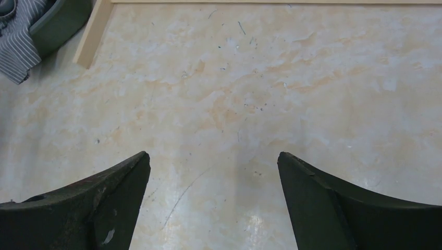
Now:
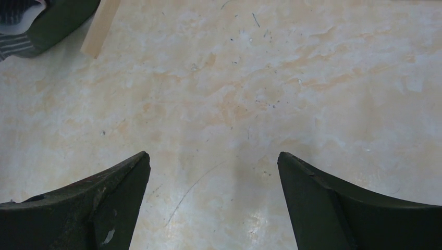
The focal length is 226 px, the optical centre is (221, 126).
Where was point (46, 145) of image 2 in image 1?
[40, 156]
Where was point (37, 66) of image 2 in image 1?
[29, 78]
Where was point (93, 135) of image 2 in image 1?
[87, 143]
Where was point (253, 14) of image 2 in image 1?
[238, 22]
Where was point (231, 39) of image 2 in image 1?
[219, 47]
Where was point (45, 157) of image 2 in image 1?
[40, 167]
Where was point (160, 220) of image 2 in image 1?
[156, 223]
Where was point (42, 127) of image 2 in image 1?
[36, 138]
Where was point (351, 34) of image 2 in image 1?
[330, 39]
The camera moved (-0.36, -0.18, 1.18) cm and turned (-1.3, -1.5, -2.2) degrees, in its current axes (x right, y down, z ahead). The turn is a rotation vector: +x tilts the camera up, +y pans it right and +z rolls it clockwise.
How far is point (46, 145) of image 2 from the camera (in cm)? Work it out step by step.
Same point in image 1: (40, 156)
Lens distortion: small
With the camera's turn undone = (40, 156) rotated by (1.3, 1.5, 2.2) degrees = (49, 144)
Shift in x = 49 - 46 = 3 px, too small to triangulate
Estimated depth: about 38.0 cm
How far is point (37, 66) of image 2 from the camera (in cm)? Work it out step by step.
Same point in image 1: (29, 78)
Lens distortion: small
With the camera's turn undone = (29, 78) rotated by (1.3, 1.5, 2.2) degrees = (40, 67)
Shift in x = 40 - 37 = 3 px, too small to triangulate
Estimated depth: about 43.7 cm
